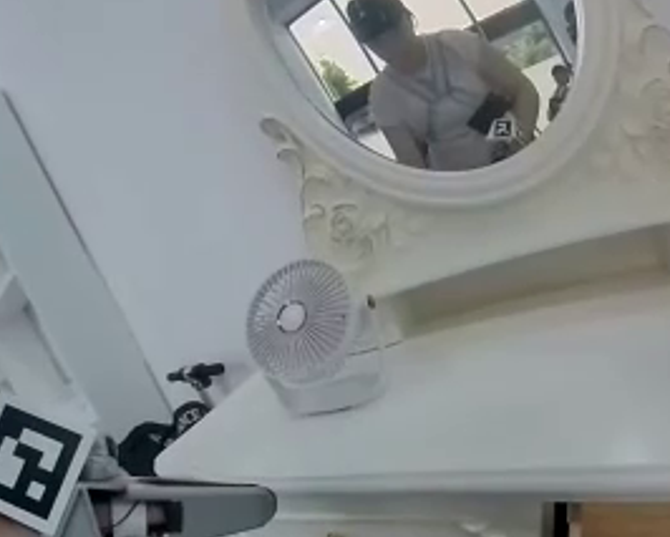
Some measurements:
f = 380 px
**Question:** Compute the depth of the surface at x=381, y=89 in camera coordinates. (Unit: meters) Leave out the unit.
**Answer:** 0.644

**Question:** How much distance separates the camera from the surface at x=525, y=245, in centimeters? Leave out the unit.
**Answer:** 51.3

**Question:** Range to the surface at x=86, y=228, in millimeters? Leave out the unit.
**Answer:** 1017

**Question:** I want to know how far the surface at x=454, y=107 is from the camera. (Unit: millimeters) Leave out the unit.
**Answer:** 614

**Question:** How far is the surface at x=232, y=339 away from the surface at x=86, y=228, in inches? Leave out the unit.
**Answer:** 23.7

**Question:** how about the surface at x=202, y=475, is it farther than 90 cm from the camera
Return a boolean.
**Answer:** false

